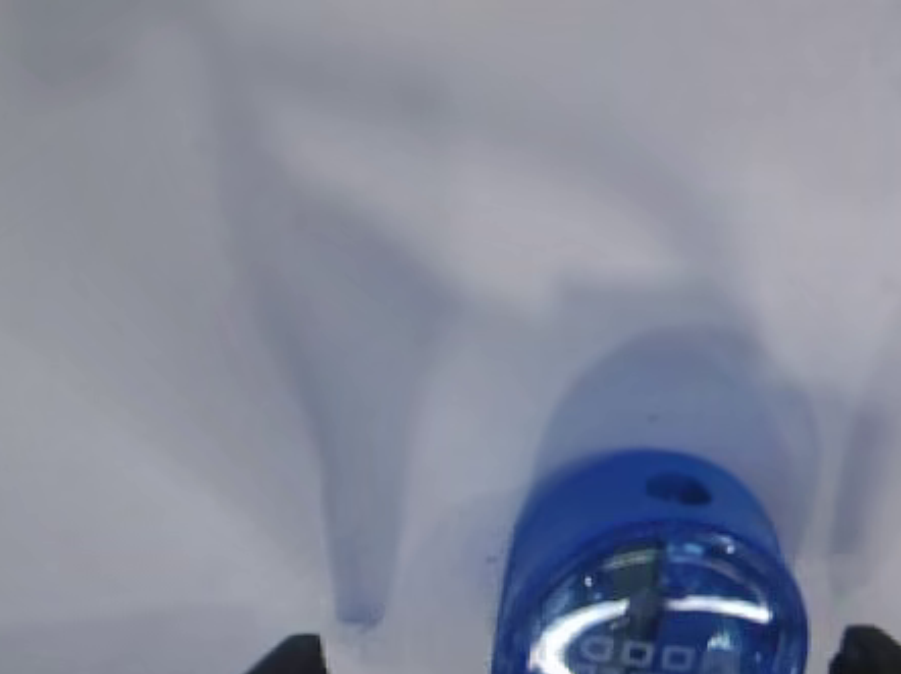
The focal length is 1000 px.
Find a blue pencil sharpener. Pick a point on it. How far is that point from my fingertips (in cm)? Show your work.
Where the fingertips would meet: at (576, 660), depth ≈ 12.1 cm
Blue pencil sharpener: at (651, 636), depth ≈ 11.4 cm
Forward = object depth − fingertip depth = 11.4 − 12.1 = -0.7 cm
Right of the fingertips ≈ 0.9 cm
Down from the fingertips ≈ -0.4 cm
Distance = √(forward² + right² + down²) = √((-0.7)² + 0.9² + (-0.4)²) = 1.2 cm
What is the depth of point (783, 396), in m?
0.122
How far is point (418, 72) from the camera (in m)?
0.104
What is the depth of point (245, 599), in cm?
13.1
